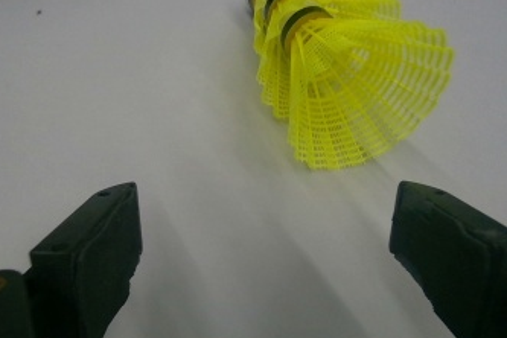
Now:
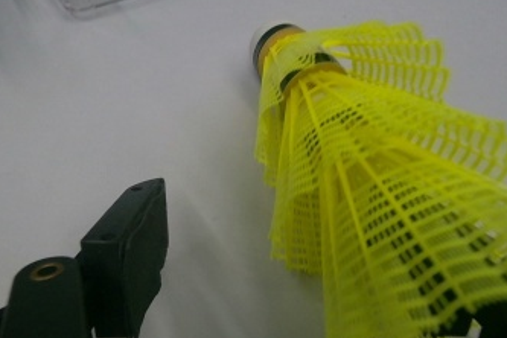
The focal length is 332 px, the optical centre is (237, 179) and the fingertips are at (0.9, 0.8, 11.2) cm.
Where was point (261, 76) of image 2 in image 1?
[252, 7]
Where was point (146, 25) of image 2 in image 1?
out of view
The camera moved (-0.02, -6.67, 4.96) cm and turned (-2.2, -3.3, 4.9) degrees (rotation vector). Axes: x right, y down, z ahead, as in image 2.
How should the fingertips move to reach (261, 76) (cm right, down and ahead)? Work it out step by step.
Match in image 1: (252, 7)
Lens distortion: small
Without the rotation = (252, 7) rotated by (2.2, 3.3, -4.9) degrees = (256, -12)
Parallax in y = -12 - 76 = -88 px
Pixels from centre = -12 - 179 = -191 px
Depth = (focal length * move down - pixels from centre * move ahead) / parallax = (332 * (-6.67) - (-191) * 4.96) / (-88) = (-2214.44 - (-947.36)) / (-88) = -1267.08 / (-88) = 14.4 cm
Right of the camera = (x - centre x) * depth / focal length = (261 - 237) * 14.4 / 332 = 1.0 cm
Down from the camera = (y - centre y) * depth / focal length = (76 - 179) * 14.4 / 332 = -4.5 cm
From the fingertips = (right, down, depth) - fingertips = (1.0, -4.5, 14.4) - (0.9, 0.8, 11.2) = (0.1, -5.3, 3.2) cm
Would the fingertips close on that exact spot? no
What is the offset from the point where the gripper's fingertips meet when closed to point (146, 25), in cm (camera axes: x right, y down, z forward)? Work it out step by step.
Match in image 1: out of view, so can't triangulate
Depth: about 17.3 cm
Right of the camera = (x - centre x) * depth / focal length = (146 - 237) * 17.3 / 332 = -4.7 cm
Down from the camera = (y - centre y) * depth / focal length = (25 - 179) * 17.3 / 332 = -8.0 cm
From the fingertips = (right, down, depth) - fingertips = (-4.7, -8.0, 17.3) - (0.9, 0.8, 11.2) = (-5.6, -8.8, 6.1) cm
Would the fingertips close on that exact spot? no
